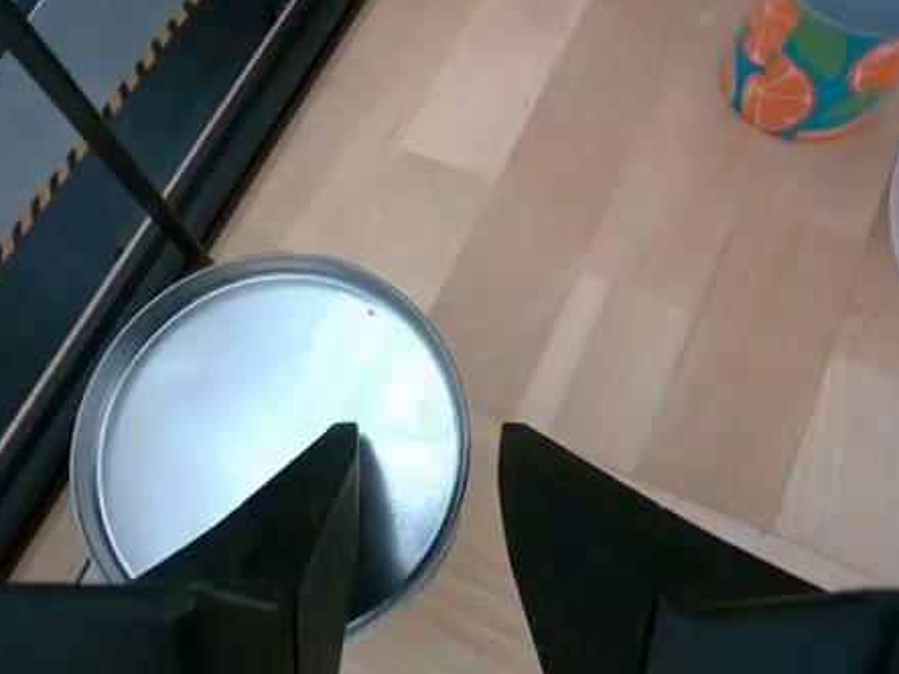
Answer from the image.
> what move, relative to the hand itself, reaches the tall can
(Unit: millimeters)
right: 151 mm, up: 77 mm, forward: 149 mm
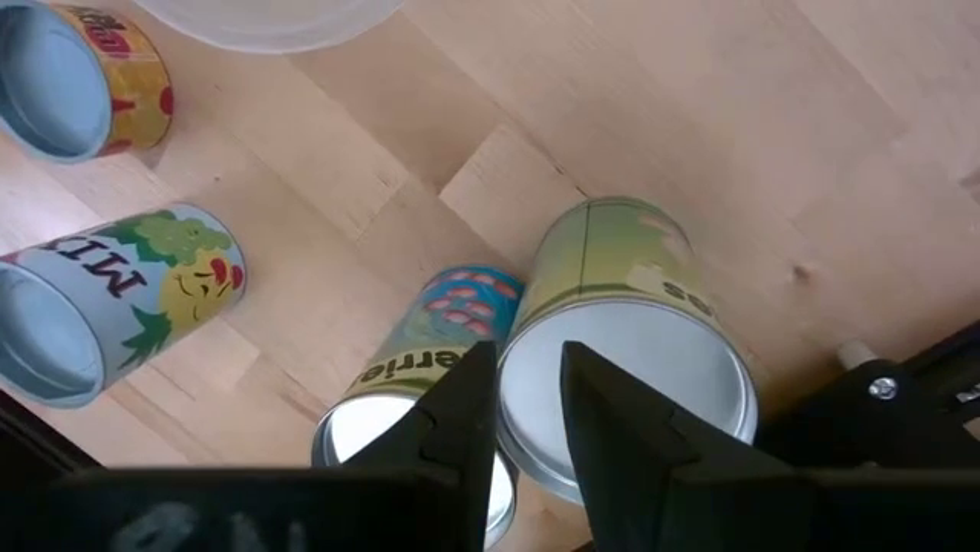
> what move, relative to the hand itself, reaches the can at (614, 296)
(Unit: millimeters)
right: 19 mm, up: 9 mm, forward: 13 mm
